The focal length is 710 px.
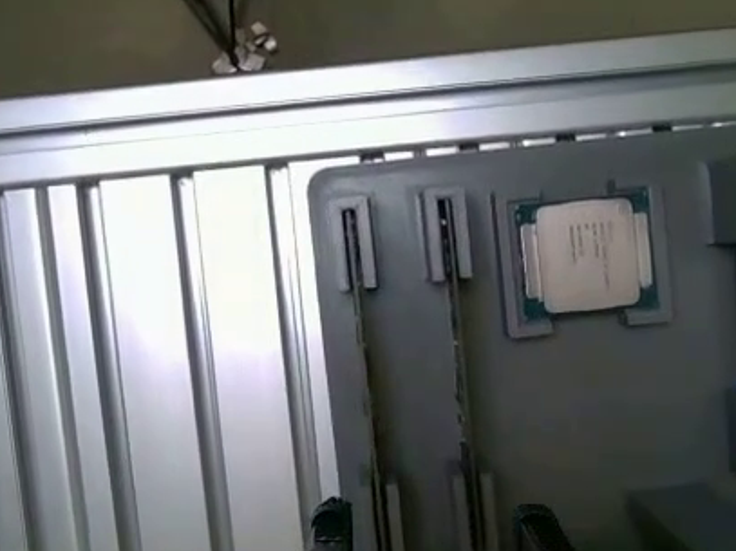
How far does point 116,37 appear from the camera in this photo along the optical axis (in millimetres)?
1167

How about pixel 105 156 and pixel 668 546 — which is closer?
pixel 668 546

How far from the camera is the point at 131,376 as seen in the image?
0.29 metres

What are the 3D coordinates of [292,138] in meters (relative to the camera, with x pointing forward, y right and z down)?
(0.294, -0.031, -0.056)

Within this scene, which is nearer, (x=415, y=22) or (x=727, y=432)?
(x=727, y=432)

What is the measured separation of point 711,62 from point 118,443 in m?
0.29

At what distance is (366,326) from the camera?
0.934 feet

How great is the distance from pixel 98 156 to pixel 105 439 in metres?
0.12

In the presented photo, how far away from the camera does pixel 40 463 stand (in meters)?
0.29

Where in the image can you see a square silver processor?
(585, 255)

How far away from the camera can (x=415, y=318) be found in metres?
0.28

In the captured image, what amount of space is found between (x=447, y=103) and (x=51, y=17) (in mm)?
1088

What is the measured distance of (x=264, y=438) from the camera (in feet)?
0.96

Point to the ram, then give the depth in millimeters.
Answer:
[458,376], 283 millimeters

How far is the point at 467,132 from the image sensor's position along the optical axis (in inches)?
11.56

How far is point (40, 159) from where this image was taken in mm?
294

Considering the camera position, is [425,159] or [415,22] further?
[415,22]

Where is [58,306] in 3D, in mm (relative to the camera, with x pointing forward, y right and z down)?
(295, -129, 13)

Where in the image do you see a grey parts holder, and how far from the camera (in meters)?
(603, 447), 0.286 meters

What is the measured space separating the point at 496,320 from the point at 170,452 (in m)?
0.14
